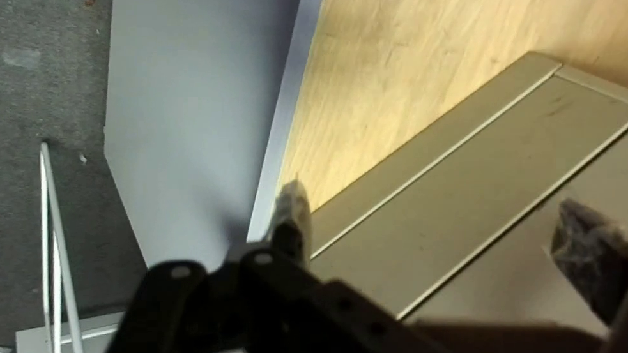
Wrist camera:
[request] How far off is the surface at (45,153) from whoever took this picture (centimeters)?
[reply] 113.2 cm
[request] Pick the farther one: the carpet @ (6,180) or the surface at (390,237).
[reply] the carpet @ (6,180)
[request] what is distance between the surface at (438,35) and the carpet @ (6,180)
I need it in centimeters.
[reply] 112.7 cm
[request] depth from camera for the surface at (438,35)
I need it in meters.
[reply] 0.385 m
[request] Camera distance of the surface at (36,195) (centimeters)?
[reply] 119.9 cm
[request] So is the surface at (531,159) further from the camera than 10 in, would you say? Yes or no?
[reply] yes
